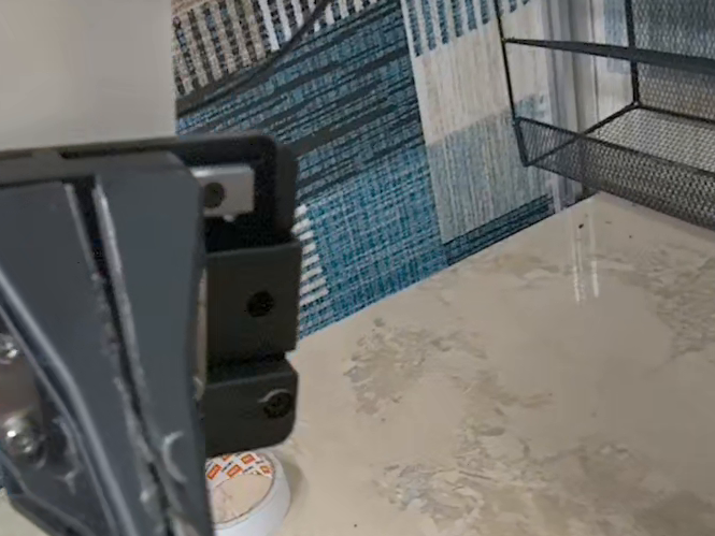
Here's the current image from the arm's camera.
Along the viewing direction, how far away is pixel column 429, row 142 (m)? Reply in plain English. Answer: The range from the camera to pixel column 429, row 142 is 0.834 meters.
Estimate, in the real 3D scene, the distance from pixel column 177, row 393 to pixel column 331, row 249. [m] Reply in plain English. Answer: Straight-line distance, pixel column 177, row 393 to pixel column 331, row 249: 0.717 meters.
Between pixel column 429, row 142 and pixel column 446, row 359, how far is it (m)? Reply in plain English. Answer: Straight-line distance, pixel column 446, row 359 to pixel column 429, row 142: 0.257 meters.
Pixel column 177, row 393 or pixel column 584, row 332, farther from camera? Reply in plain English. Answer: Of pixel column 177, row 393 and pixel column 584, row 332, the one with the larger depth is pixel column 584, row 332.
is pixel column 640, row 317 further away than 0.31 meters from cam Answer: Yes.
